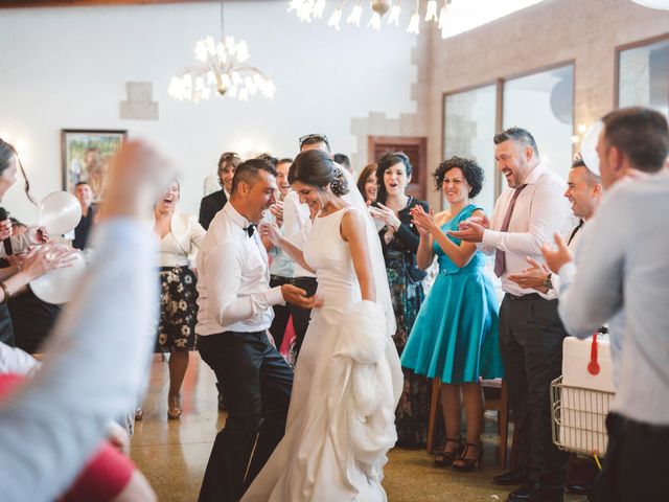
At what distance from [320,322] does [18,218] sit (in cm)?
822

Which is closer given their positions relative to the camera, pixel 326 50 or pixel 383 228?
pixel 383 228

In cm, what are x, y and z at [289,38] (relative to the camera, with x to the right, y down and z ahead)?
(-64, -301, 1091)

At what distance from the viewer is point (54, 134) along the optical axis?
1055 centimetres

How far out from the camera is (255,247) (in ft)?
11.1

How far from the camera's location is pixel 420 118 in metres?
11.2

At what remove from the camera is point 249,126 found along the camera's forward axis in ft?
35.8

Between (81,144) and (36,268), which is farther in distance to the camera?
(81,144)

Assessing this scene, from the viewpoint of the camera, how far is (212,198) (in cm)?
578

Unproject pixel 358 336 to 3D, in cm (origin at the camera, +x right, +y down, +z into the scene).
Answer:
(10, 36, 322)

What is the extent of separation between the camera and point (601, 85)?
7.75 metres

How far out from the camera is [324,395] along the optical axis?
3238 mm

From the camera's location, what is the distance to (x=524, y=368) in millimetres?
3781

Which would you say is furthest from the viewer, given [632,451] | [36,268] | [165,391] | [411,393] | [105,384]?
[165,391]

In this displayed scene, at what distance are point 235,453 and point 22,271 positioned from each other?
1.12 metres

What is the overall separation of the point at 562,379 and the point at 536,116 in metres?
6.55

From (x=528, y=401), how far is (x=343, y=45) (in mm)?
8166

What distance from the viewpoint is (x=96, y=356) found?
0.78m

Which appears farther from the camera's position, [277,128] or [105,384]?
[277,128]

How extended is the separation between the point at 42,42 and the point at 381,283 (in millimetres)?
8628

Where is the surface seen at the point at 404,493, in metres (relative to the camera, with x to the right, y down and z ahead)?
(0.35, 1.22, 3.88)

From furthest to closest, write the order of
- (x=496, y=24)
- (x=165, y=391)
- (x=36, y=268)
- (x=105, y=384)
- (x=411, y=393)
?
(x=496, y=24) > (x=165, y=391) > (x=411, y=393) > (x=36, y=268) > (x=105, y=384)

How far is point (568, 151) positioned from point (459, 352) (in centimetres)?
487
